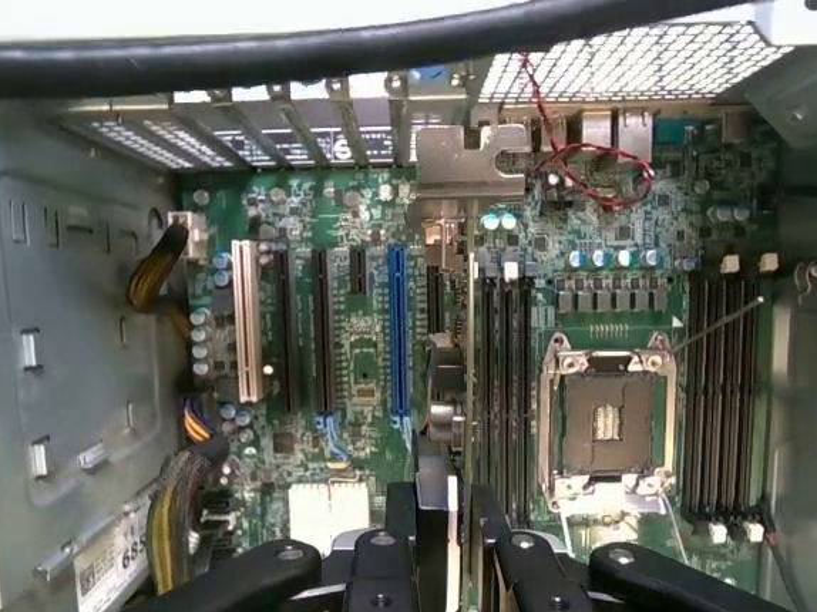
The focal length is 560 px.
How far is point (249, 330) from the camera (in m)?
0.298
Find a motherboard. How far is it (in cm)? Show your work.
Location: (612, 423)
Edge pixels: (191, 320), (767, 356)
Span in pixels = √((767 − 191)² + (356 − 320)²) = 577 px
True span ≈ 31.8 cm
Depth = focal length × true span ÷ span in pixels = 560 × 31.8 ÷ 577 = 30.9 cm
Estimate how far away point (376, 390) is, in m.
0.311
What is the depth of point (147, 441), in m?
0.275
